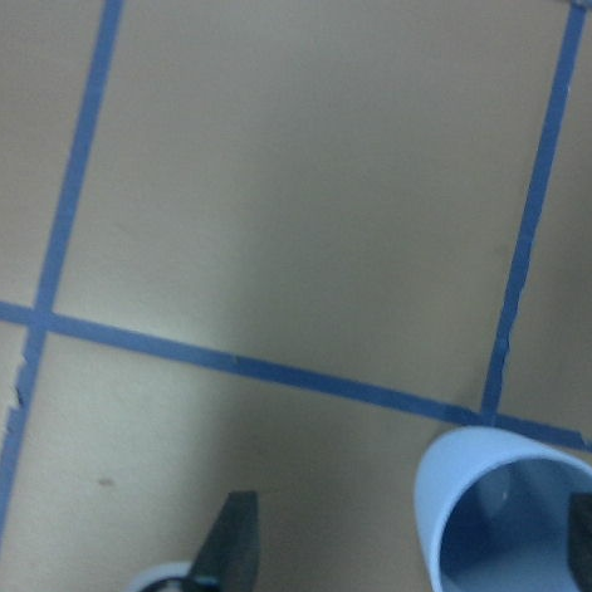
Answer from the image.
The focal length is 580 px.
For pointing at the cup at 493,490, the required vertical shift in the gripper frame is down.
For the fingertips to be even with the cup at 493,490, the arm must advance 0.180 m.
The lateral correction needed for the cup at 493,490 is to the right.
